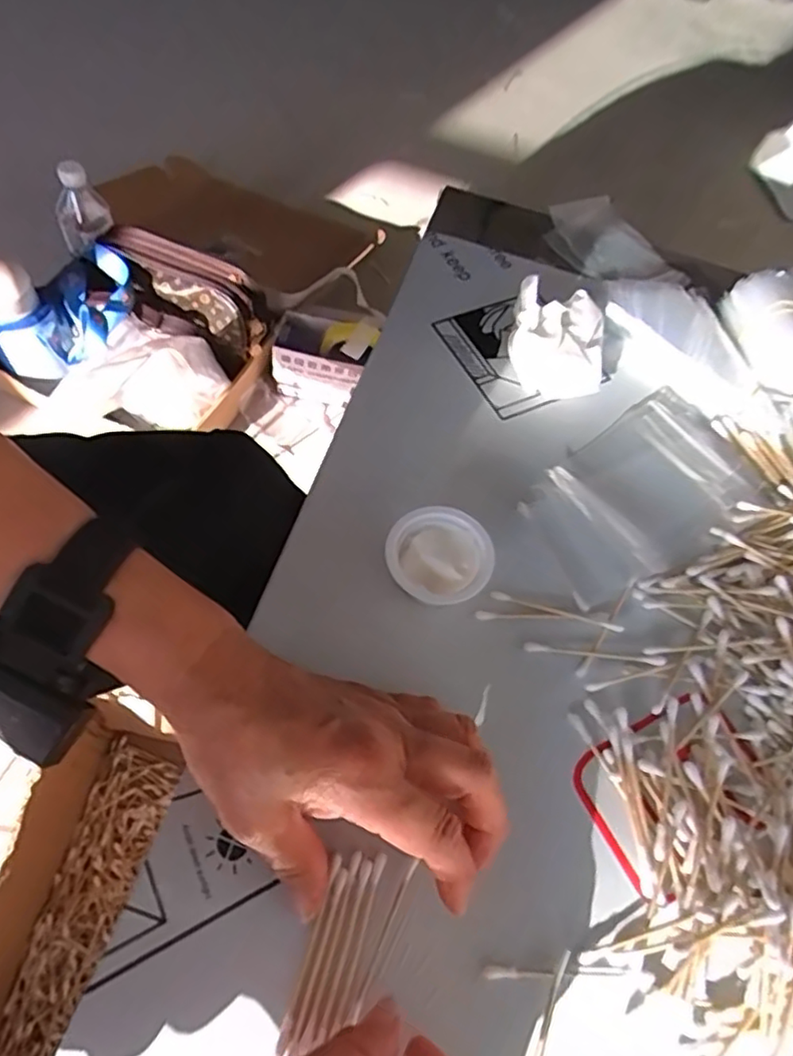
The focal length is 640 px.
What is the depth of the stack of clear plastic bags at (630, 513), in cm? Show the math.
Edges: (560, 567), (728, 442)
Actual span ≈ 12.7 cm
Span in pixels = √((728 − 560)² + (567 − 442)²) = 209 px
Depth = focal length × actual span / span in pixels = 640 × 12.7 / 209 = 38.9 cm
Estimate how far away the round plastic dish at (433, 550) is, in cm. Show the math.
Edges: (384, 556), (495, 556)
Actual span ≈ 5.9 cm
Span in pixels = 495 − 384 = 111 px
Depth = focal length × actual span / span in pixels = 640 × 5.9 / 111 = 34.0 cm
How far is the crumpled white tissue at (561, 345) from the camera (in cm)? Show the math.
Edges: (535, 275), (535, 395)
Actual span ≈ 8.0 cm
Span in pixels = 395 − 275 = 120 px
Depth = focal length × actual span / span in pixels = 640 × 8.0 / 120 = 42.7 cm
